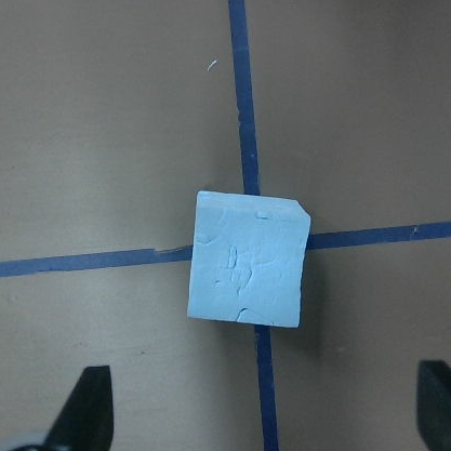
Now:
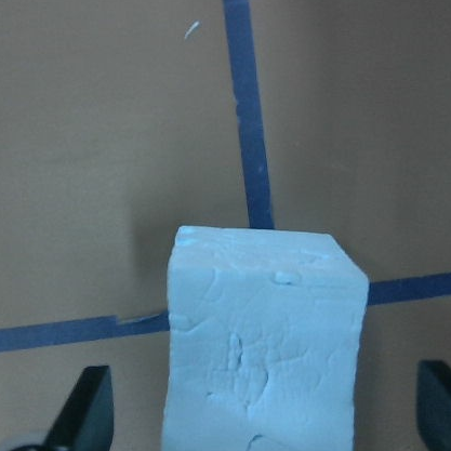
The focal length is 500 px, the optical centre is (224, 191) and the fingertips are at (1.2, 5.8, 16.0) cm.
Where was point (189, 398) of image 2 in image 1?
[205, 284]
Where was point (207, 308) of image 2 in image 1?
[218, 230]
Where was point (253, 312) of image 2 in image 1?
[244, 234]
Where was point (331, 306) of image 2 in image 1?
[289, 232]
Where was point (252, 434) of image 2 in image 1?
[241, 307]
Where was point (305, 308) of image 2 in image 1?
[274, 233]
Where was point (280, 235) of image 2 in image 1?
[263, 198]
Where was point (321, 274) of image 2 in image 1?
[284, 213]
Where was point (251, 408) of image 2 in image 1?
[241, 291]
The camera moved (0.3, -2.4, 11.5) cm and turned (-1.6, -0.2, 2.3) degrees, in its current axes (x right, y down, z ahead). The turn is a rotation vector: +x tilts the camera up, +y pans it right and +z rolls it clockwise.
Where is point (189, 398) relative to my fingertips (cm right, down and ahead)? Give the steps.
Match in image 1: (205, 284)
Lens distortion: small
Without the rotation = (205, 284) rotated by (1.6, 0.2, -2.3) degrees = (210, 270)
Shift in y = 270 - 398 = -128 px
Pixels from centre = 270 - 191 = 79 px
Depth = (focal length × move down - pixels from centre × move ahead) / shift = (500 × (-2.4) - 79 × 11.5) / (-128) = (-1200 - 908.5) / (-128) = -2108.5 / (-128) = 16.5 cm
Right of the camera = (x - centre x) × depth / focal length = (189 - 224) × 16.5 / 500 = -1.2 cm
Down from the camera = (y - centre y) × depth / focal length = (398 - 191) × 16.5 / 500 = 6.8 cm
Offset = (right, down, depth) - fingertips = (-1.2, 6.8, 16.5) - (1.2, 5.8, 16.0) = (-2.4, 1.0, 0.5) cm
Between the fingers? maybe
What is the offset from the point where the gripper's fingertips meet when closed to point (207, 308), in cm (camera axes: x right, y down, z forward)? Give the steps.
Match in image 1: (218, 230)
Lens distortion: small
Without the rotation = (218, 230) rotated by (1.6, 0.2, -2.3) degrees = (221, 216)
Shift in y = 216 - 308 = -92 px
Pixels from centre = 216 - 191 = 25 px
Depth = (focal length × move down - pixels from centre × move ahead) / shift = (500 × (-2.4) - 25 × 11.5) / (-92) = (-1200 - 287.5) / (-92) = -1487.5 / (-92) = 16.2 cm
Right of the camera = (x - centre x) × depth / focal length = (207 - 224) × 16.2 / 500 = -0.6 cm
Down from the camera = (y - centre y) × depth / focal length = (308 - 191) × 16.2 / 500 = 3.8 cm
Offset = (right, down, depth) - fingertips = (-0.6, 3.8, 16.2) - (1.2, 5.8, 16.0) = (-1.8, -2.0, 0.2) cm
Between the fingers? no
